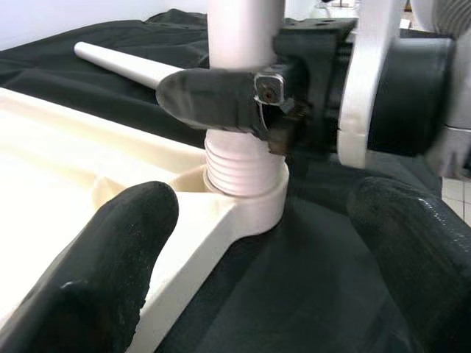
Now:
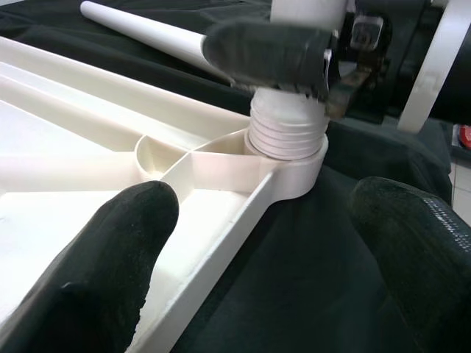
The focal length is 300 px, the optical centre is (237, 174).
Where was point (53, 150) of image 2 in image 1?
[22, 190]
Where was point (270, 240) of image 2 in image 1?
[229, 280]
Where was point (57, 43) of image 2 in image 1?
[48, 84]
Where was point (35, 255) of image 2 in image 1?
out of view
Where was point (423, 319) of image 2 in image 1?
on the gripper
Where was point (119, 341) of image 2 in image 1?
on the gripper
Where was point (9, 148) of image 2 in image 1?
out of view
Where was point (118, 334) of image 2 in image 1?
on the gripper
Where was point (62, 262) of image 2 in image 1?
on the gripper
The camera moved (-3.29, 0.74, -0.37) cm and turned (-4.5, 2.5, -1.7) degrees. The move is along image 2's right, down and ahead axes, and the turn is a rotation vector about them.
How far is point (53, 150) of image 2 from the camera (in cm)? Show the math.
In image 1: (22, 190)
Lens distortion: small
With the camera's turn undone = (22, 190) rotated by (4.5, -2.5, 1.7) degrees = (2, 160)
Parallax in x = 2 - 53 = -51 px
Pixels from centre = 2 - 237 = -235 px
Depth = (focal length * move right - pixels from centre * move ahead) / parallax = (300 * (-3.29) - (-235) * (-0.37)) / (-51) = (-987 - 86.95) / (-51) = -1073.95 / (-51) = 21.1 cm
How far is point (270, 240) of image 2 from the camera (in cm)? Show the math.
In image 1: (229, 280)
Lens distortion: small
With the camera's turn undone = (229, 280) rotated by (4.5, -2.5, 1.7) degrees = (213, 254)
Parallax in x = 213 - 270 = -57 px
Pixels from centre = 213 - 237 = -24 px
Depth = (focal length * move right - pixels from centre * move ahead) / parallax = (300 * (-3.29) - (-24) * (-0.37)) / (-57) = (-987 - 8.88) / (-57) = -995.88 / (-57) = 17.5 cm
